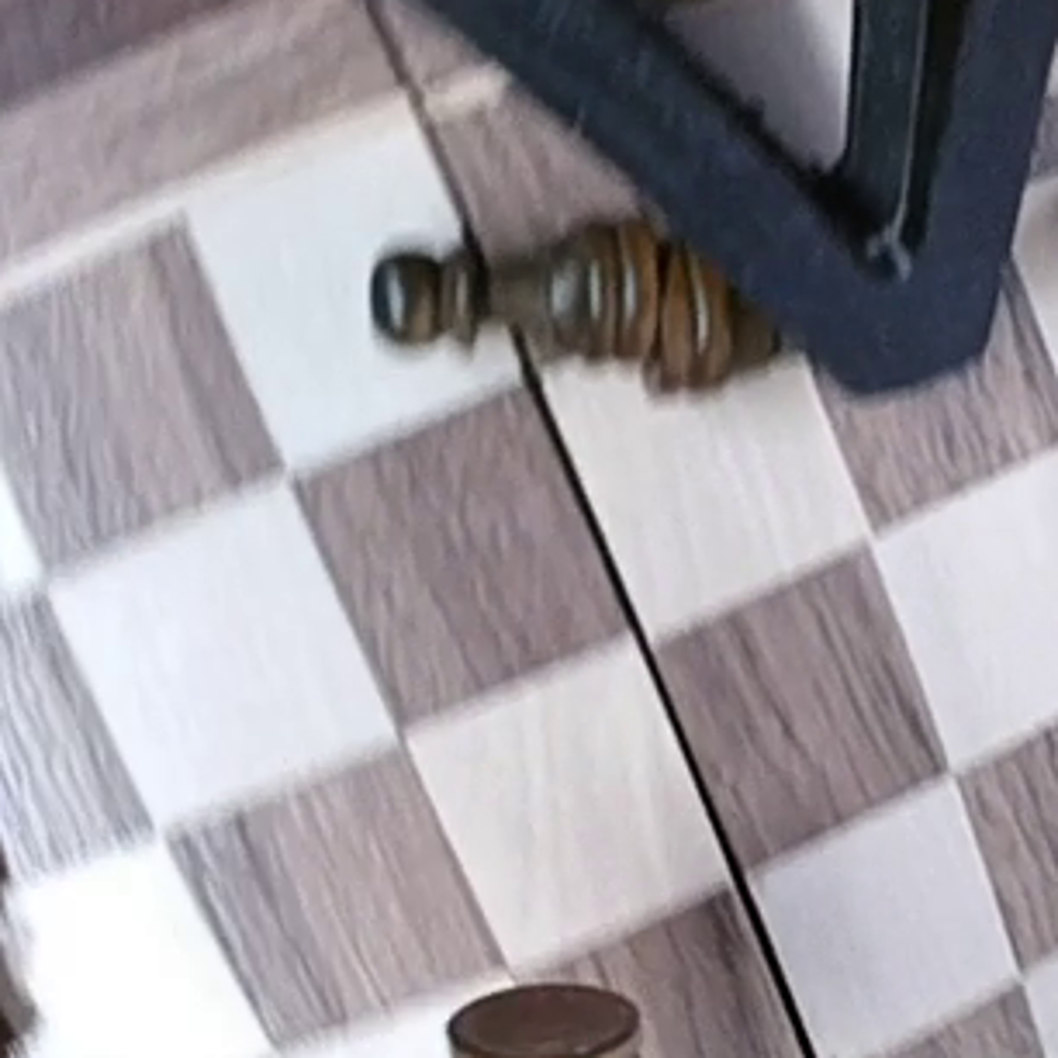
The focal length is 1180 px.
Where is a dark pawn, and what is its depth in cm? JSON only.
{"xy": [624, 292], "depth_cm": 10.6}
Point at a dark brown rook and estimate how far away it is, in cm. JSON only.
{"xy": [544, 1056], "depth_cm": 8.2}
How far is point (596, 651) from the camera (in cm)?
12.7
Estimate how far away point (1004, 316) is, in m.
0.13
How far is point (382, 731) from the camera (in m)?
0.12
